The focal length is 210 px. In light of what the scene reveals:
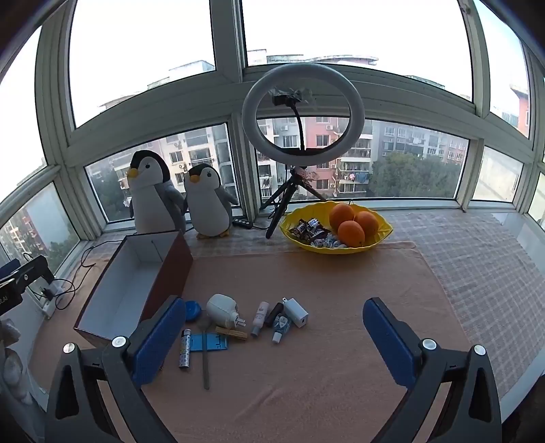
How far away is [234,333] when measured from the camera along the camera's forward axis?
355 millimetres

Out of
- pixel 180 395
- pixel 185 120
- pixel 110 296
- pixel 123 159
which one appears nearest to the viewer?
pixel 180 395

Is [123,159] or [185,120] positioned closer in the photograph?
[185,120]

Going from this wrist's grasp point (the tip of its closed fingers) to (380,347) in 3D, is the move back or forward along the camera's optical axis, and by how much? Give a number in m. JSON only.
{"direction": "back", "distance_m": 0.047}

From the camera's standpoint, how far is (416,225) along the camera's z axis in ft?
1.934

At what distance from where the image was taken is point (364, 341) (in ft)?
1.077

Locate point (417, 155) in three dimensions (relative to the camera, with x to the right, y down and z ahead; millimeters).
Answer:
(514, -291, 583)

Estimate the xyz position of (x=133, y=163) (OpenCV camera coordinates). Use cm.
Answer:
(-40.5, -21.1, 48.5)

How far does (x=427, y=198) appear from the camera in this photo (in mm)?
685

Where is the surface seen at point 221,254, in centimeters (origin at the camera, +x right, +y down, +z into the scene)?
(-14.4, 4.8, 56.3)

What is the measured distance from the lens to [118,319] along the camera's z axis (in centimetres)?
38.4

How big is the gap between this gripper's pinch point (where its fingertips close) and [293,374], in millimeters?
260

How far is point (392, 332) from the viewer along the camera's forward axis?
7.4 cm

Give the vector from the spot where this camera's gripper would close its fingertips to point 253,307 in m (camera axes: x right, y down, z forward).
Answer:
(-0.043, 0.111, 0.289)

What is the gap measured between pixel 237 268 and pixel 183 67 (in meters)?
0.576

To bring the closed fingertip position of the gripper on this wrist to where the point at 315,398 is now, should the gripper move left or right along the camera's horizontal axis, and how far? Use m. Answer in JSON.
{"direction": "right", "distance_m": 0.065}

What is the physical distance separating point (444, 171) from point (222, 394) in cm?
99.1

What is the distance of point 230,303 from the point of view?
37.6cm

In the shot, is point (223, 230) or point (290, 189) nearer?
point (290, 189)

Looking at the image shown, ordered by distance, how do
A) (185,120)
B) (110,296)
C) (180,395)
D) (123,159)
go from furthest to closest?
(123,159), (185,120), (110,296), (180,395)

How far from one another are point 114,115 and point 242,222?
558mm

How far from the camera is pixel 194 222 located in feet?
1.947

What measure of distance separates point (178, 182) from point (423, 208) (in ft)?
2.997

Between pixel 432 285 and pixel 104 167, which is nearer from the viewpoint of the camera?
pixel 432 285

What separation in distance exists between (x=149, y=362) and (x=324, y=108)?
56.9 cm

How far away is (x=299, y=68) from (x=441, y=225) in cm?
68.1

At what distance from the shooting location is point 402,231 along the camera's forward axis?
1.879ft
